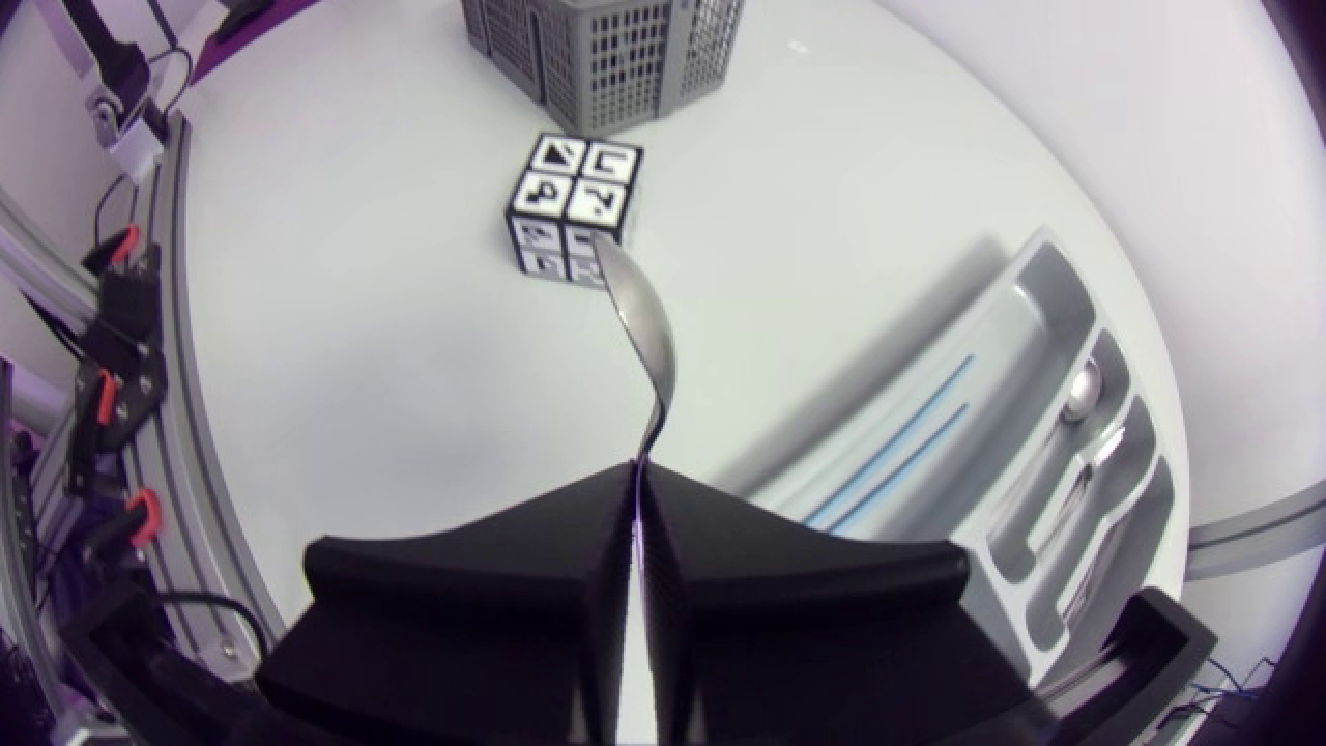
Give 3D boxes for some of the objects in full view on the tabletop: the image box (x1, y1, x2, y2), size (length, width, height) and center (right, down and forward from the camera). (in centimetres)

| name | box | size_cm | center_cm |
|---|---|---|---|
| black and white cube | [506, 135, 642, 288] | [6.4, 5.9, 6.0] | [-4.6, -8.5, 25.0] |

